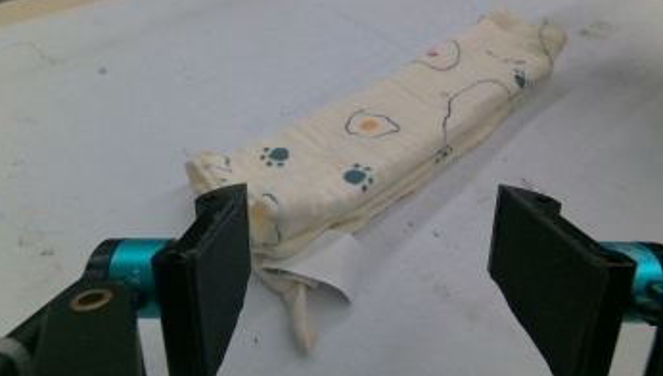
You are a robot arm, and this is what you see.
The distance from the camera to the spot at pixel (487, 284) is 201 millimetres.
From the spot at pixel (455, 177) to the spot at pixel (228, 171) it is 132 millimetres.
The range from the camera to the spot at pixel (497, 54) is 306 millimetres.
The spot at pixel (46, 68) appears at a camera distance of 280 millimetres.
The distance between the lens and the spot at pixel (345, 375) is 167 millimetres.
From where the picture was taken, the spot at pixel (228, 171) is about 200 millimetres away.
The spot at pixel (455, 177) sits 248 millimetres from the camera.
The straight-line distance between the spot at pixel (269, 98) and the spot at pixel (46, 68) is 152 millimetres.
